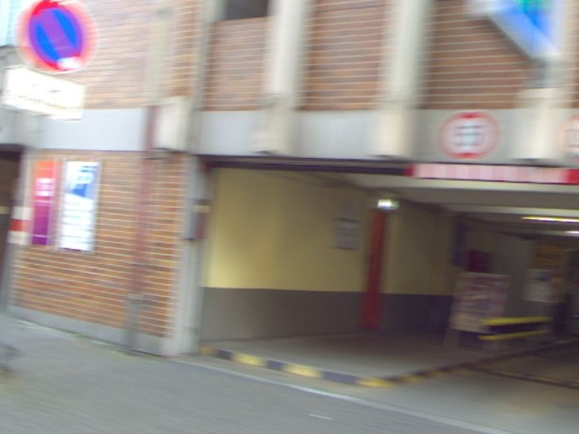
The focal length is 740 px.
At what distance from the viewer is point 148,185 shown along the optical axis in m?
8.08

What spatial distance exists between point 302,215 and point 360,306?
2.27 m

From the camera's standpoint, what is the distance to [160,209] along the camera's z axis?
818 centimetres

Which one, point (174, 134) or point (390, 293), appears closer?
point (174, 134)

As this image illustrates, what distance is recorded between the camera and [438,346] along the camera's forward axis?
11.1 m

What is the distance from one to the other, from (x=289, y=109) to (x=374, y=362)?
3.07 m

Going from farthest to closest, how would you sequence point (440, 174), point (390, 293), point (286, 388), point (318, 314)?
point (390, 293), point (318, 314), point (286, 388), point (440, 174)

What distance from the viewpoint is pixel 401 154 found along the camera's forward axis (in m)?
6.43

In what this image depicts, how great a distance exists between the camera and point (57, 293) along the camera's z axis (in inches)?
356

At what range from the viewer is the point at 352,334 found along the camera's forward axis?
1163 cm

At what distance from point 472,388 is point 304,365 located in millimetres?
1851

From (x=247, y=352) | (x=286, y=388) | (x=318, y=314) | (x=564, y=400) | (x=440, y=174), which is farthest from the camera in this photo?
(x=318, y=314)

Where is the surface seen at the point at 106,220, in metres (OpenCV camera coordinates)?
(-2.10, 0.05, 8.64)

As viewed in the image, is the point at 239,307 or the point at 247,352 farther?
the point at 239,307

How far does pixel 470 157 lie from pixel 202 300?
3624 mm

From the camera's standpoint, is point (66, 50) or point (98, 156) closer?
point (66, 50)

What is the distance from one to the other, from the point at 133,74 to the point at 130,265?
2.08m

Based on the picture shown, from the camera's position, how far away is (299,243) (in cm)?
1027

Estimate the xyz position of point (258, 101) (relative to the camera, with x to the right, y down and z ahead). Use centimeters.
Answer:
(-31, -114, 777)

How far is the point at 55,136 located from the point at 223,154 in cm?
262

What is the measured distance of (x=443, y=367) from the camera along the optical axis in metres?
8.72

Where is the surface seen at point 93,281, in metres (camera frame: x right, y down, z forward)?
(-2.26, 0.73, 8.66)

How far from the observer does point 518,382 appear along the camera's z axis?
877cm
